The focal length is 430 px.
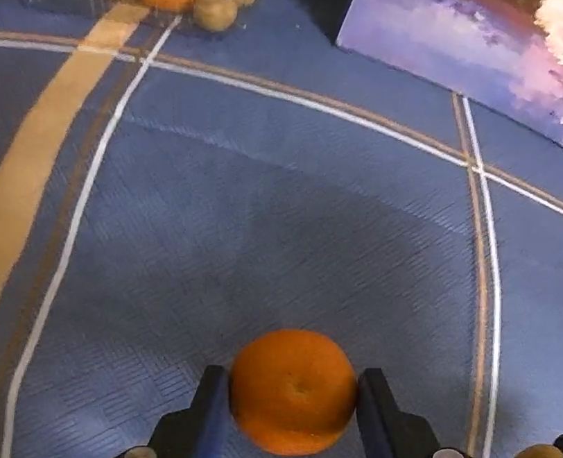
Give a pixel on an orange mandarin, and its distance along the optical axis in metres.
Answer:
(292, 391), 0.108 metres

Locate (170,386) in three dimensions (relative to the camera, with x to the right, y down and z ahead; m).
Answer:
(-0.040, 0.057, 0.143)

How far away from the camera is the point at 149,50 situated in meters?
0.216

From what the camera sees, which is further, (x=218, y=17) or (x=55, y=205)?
(x=218, y=17)

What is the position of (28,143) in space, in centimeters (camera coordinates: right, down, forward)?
(-11.8, -4.2, 17.1)

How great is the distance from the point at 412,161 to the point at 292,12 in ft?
0.449

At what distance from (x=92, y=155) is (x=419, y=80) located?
21.0 centimetres

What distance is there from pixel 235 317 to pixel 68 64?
6.41 inches

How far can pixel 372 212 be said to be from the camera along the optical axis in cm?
20.0

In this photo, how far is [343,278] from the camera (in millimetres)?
181

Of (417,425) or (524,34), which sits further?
(524,34)

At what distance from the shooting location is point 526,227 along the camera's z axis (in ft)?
0.746

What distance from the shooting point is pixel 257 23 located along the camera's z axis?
251 millimetres

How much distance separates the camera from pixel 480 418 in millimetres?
167

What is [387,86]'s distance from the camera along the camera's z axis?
25.1 cm

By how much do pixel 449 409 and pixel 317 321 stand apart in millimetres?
73

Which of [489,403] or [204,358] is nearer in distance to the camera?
[204,358]

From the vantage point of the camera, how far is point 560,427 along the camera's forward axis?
0.174 m
